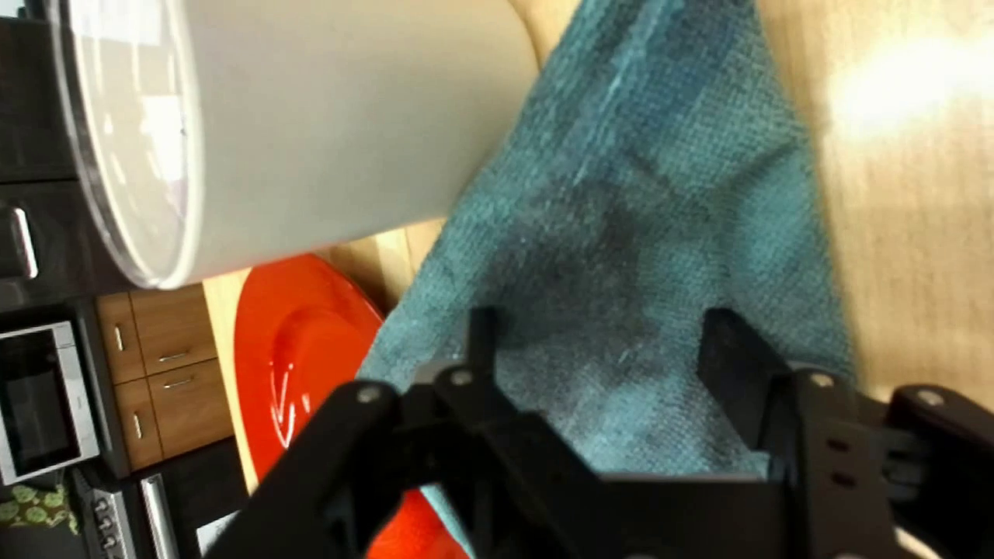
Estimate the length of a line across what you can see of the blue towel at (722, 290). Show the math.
Physical size ≈ 10.3 cm
Edges: (498, 153), (854, 371)
Size in the image = √((854 - 498)² + (371 - 153)²) = 417 px
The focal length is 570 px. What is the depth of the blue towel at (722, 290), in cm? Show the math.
Depth = focal length · physical size / size in the image = 570 · 10.3 / 417 = 14.1 cm
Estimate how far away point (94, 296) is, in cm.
210.8
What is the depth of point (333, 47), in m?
0.129
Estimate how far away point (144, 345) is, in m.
2.205
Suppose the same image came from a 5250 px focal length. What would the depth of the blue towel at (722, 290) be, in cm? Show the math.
Depth = focal length · physical size / size in the image = 5250 · 10.3 / 417 = 129.7 cm
